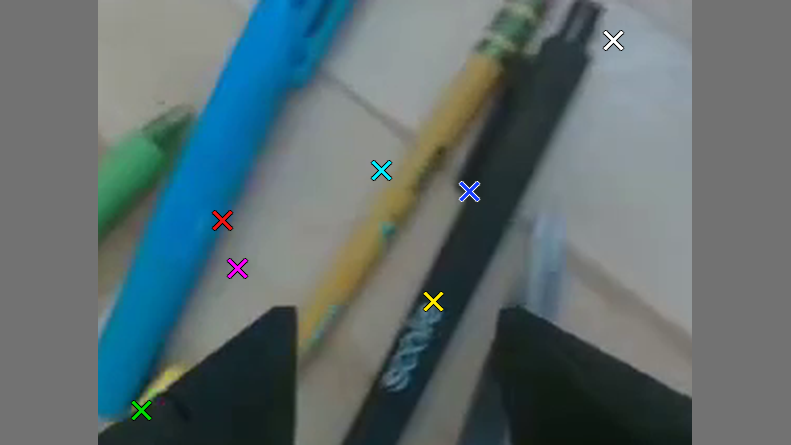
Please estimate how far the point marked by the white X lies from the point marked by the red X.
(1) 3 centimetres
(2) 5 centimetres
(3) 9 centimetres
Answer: (3)
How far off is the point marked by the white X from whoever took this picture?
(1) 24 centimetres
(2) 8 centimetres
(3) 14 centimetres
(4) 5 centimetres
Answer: (3)
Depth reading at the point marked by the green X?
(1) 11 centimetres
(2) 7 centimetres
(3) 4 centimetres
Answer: (2)
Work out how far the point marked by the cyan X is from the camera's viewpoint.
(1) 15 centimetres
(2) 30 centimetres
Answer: (1)
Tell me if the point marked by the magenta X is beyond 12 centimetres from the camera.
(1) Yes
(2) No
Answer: (1)
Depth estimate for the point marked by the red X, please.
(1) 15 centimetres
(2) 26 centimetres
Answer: (1)
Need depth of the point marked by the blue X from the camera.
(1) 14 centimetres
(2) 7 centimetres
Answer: (1)
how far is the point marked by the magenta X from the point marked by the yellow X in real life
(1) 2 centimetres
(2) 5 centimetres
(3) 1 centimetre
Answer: (2)
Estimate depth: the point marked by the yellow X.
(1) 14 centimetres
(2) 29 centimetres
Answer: (1)
